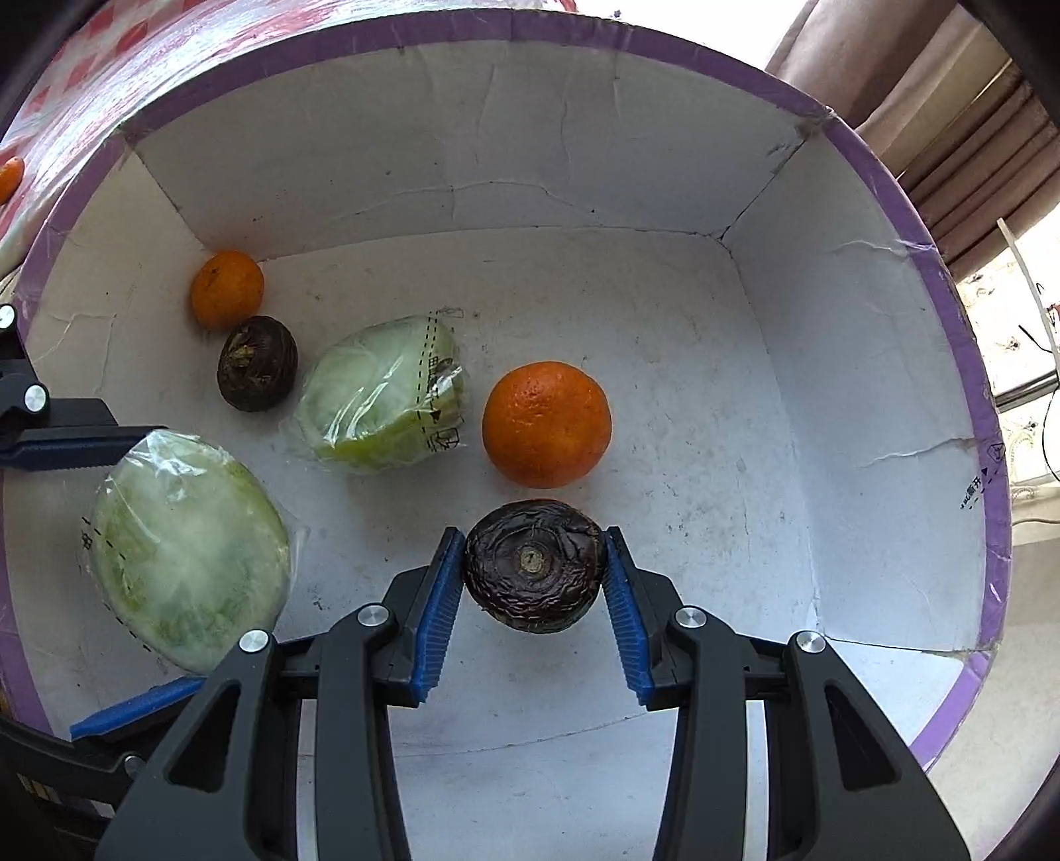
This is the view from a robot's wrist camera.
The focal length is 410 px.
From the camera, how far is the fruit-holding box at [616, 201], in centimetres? 17.5 cm
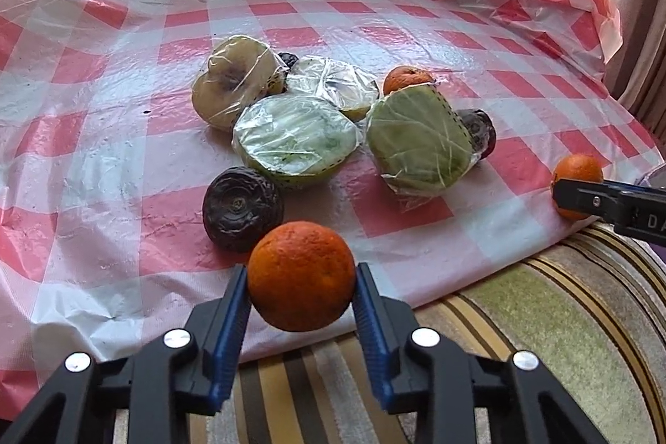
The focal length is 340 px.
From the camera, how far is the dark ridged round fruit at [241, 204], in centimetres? 15.0 cm
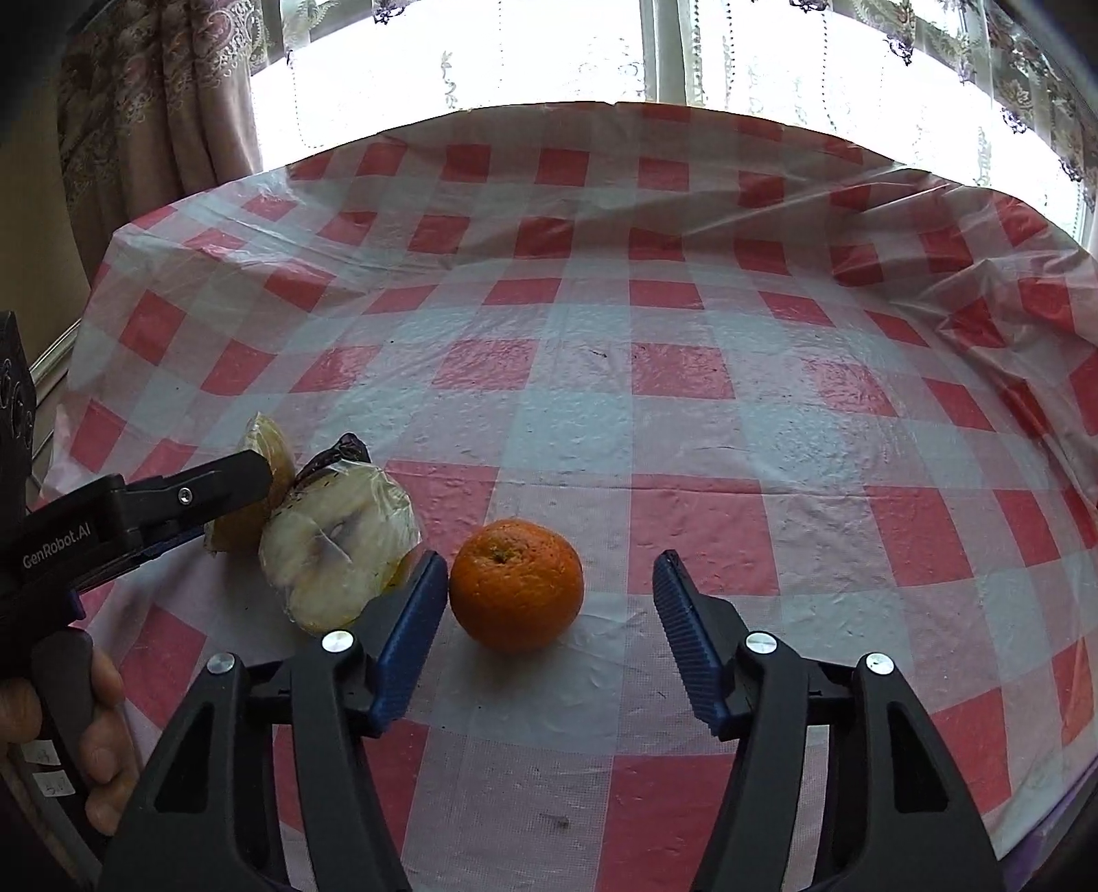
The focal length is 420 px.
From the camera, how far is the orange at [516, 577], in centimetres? 11.1 cm
